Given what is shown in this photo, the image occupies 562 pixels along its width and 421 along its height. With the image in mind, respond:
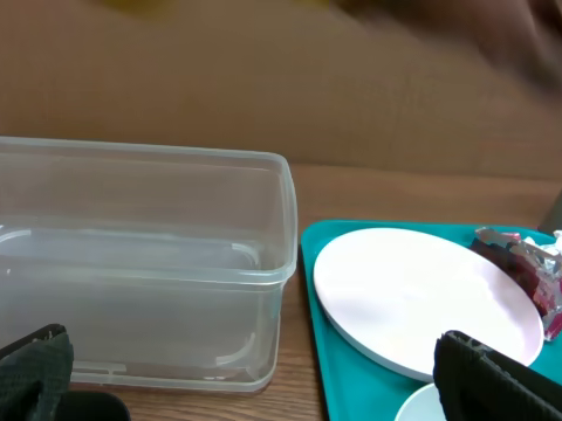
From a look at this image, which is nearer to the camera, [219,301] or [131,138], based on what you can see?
[219,301]

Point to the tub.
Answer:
[90, 257]

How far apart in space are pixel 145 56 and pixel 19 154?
9.73 inches

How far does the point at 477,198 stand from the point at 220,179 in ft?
1.284

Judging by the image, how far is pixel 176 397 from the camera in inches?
9.97

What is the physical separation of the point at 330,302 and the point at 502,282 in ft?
0.546

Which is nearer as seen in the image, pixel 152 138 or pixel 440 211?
pixel 440 211

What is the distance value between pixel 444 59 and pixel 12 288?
1.875 ft

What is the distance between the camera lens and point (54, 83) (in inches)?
21.25

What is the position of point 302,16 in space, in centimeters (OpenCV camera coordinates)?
(2.8, -25.9, 51.0)

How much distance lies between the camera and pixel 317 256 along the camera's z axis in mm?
400

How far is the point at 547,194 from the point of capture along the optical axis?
590 millimetres

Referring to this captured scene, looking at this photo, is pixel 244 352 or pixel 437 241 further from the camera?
pixel 437 241

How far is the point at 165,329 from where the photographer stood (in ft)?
0.870

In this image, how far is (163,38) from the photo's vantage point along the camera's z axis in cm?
51.6

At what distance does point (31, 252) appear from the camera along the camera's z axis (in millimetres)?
369

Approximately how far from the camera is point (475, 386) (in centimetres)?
8.2

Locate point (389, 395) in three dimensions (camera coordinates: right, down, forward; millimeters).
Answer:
(75, 130, 270)
